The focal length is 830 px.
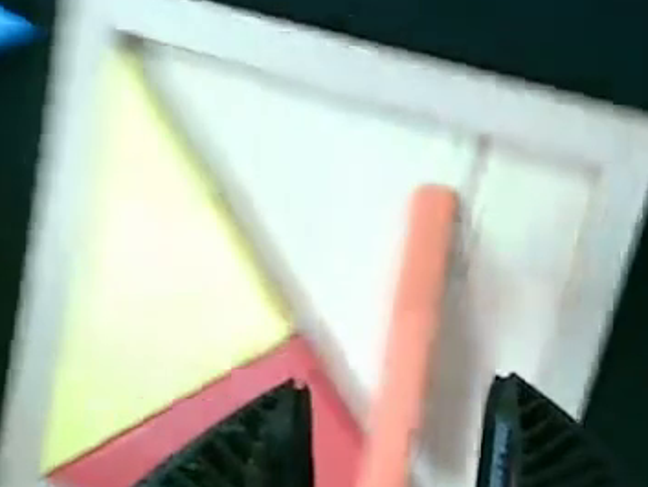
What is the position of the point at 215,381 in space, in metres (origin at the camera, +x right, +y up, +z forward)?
(-0.025, -0.032, 0.193)

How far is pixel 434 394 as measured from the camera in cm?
18.6

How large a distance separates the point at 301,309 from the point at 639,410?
0.258ft

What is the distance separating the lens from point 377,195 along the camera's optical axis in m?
0.184

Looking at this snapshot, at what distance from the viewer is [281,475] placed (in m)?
0.117

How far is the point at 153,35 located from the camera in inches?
7.43

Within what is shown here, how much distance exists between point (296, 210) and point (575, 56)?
0.068 meters

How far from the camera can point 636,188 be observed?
0.571 feet

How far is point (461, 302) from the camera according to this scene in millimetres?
183

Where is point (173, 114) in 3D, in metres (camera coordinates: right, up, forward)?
(-0.033, 0.028, 0.190)

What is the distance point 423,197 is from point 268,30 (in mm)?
49

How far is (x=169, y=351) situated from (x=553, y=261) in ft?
0.294

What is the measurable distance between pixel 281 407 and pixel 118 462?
0.091 metres

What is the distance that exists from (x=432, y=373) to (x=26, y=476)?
0.331ft

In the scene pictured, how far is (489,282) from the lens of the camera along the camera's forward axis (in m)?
0.182

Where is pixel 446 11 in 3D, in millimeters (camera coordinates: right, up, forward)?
(26, 49, 180)

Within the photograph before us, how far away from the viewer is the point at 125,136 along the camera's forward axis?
0.628 feet

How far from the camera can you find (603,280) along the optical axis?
0.177 meters
